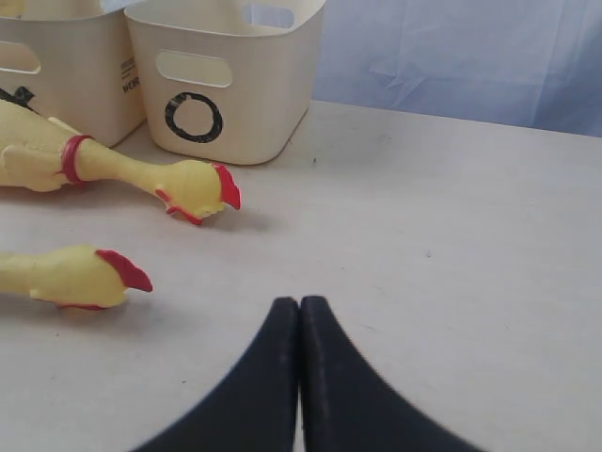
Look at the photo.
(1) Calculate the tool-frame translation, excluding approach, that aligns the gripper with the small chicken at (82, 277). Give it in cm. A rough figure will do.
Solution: left: 14 and down: 7
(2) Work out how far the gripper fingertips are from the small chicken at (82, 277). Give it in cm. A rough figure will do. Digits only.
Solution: 23
